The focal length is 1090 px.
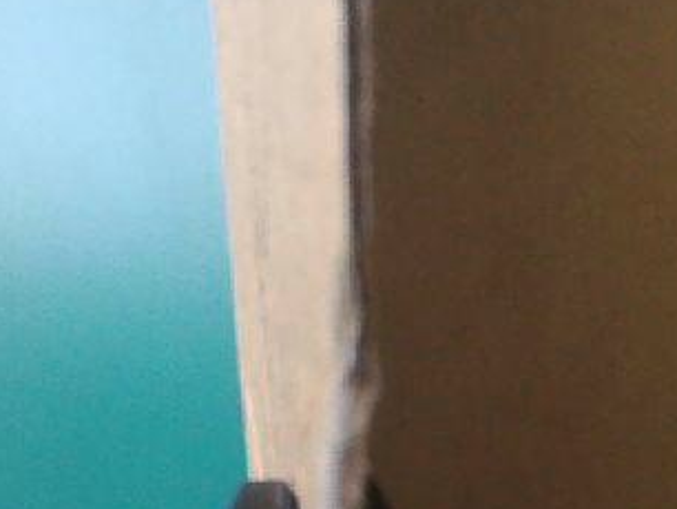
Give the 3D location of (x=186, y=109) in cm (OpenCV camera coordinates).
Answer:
(-5.6, -5.3, 39.9)

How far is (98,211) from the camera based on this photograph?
437 mm

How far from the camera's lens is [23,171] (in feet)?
1.52

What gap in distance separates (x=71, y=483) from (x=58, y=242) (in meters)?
0.10

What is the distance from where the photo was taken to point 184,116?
1.314ft

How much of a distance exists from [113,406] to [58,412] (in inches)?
1.47

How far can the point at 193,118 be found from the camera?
1.304 feet

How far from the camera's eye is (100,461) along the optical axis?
0.46 meters

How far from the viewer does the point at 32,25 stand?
44.9 centimetres

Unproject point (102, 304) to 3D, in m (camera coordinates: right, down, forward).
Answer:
(-0.096, 0.020, 0.442)

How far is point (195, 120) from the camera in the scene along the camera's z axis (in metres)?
0.40

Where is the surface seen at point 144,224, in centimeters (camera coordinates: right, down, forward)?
(-7.5, -1.2, 42.0)

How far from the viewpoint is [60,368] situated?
465 mm

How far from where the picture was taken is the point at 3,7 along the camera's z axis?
460 mm
